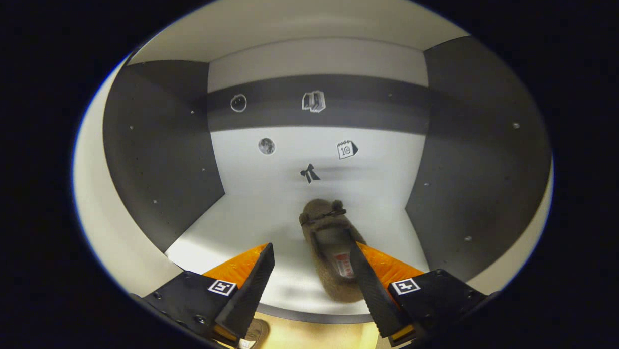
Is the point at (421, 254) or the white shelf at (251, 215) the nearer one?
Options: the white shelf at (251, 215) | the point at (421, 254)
the point at (421, 254)
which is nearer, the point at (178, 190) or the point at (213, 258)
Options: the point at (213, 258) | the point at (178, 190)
the point at (213, 258)
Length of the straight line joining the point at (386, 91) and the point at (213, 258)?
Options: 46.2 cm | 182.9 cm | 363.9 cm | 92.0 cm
46.2 cm
